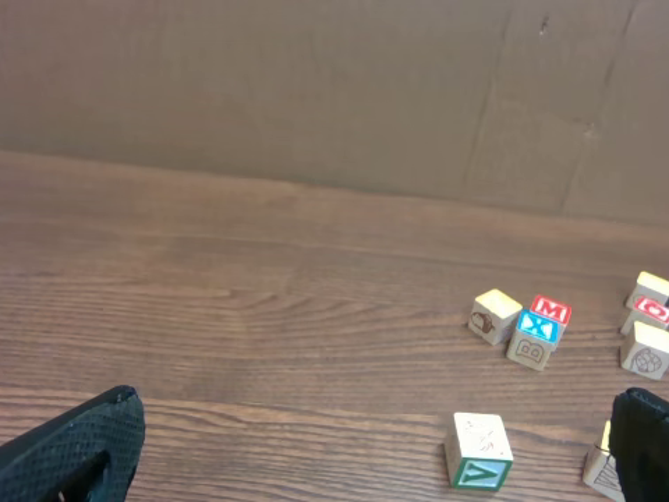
Of the point at (573, 403) and the point at (315, 165), which lies nearer to the camera?

The point at (573, 403).

How far away from the viewer does the point at (241, 333) sit?

13.9 inches.

The point at (10, 117) farther than the point at (160, 466) by?

14.6 inches.

Please estimate how far the point at (315, 165) lies from the point at (241, 333).

12.6 inches.

